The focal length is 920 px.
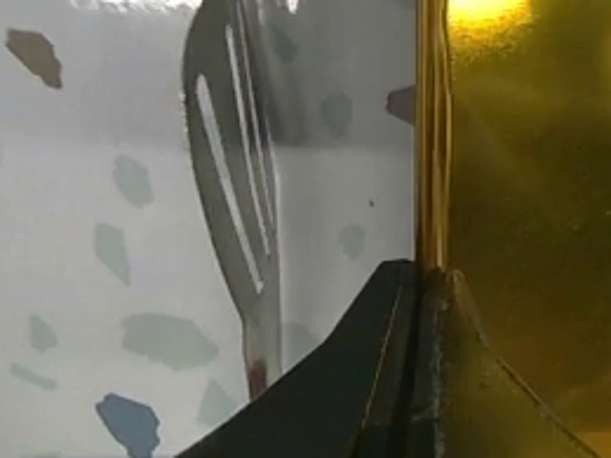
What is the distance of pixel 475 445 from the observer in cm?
7.9

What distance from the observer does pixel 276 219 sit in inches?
7.26

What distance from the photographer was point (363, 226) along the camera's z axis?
183 mm

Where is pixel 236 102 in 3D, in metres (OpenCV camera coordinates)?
(-0.012, -0.023, 0.169)

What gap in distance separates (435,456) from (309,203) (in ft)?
0.355

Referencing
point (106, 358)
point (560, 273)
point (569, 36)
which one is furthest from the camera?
point (106, 358)

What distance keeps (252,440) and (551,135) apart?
0.096 metres

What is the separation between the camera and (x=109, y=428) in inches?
8.78

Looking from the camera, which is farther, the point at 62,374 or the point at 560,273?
the point at 62,374

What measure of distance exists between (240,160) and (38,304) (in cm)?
5.8

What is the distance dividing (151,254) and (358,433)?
11.5 cm

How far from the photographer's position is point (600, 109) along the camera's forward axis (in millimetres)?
156

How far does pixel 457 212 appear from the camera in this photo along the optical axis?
168mm

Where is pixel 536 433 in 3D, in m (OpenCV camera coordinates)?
(0.021, 0.018, 0.082)

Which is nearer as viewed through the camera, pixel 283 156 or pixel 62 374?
pixel 283 156

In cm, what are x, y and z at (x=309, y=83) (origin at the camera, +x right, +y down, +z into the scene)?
(0.1, -2.6, 16.7)

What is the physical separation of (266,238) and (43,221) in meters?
0.044

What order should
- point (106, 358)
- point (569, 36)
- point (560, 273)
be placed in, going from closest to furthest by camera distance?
point (569, 36), point (560, 273), point (106, 358)

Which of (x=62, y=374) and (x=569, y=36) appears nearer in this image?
(x=569, y=36)

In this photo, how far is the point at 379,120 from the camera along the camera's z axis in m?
0.169

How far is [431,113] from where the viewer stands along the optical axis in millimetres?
161

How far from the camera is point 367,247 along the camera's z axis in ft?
0.612
